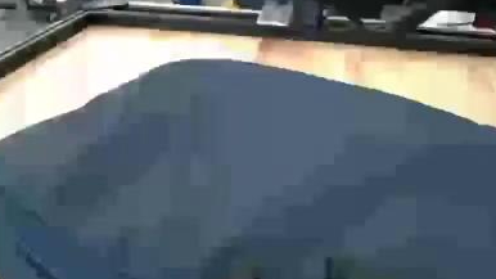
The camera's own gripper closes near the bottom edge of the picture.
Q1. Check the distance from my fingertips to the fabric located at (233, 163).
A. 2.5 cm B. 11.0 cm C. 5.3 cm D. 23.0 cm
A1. C.

